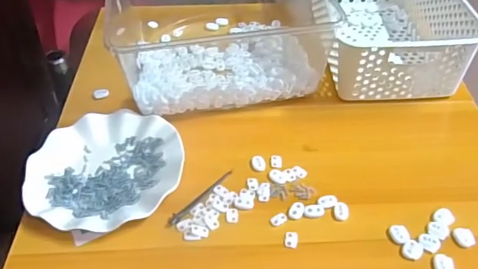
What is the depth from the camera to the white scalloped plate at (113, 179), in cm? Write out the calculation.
Edge pixels: (25, 171), (183, 171)
True span across the view ≈ 19.4 cm
Apparent span = 183 − 25 = 158 px
Focal length ≈ 480 px
Depth = focal length × true span / apparent span = 480 × 19.4 / 158 = 58.9 cm
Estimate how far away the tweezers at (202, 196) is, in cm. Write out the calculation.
Edge pixels: (168, 224), (232, 171)
True span across the view ≈ 10.0 cm
Apparent span = √((232 − 168)² + (224 − 171)²) = 83 px
Depth = focal length × true span / apparent span = 480 × 10.0 / 83 = 57.8 cm
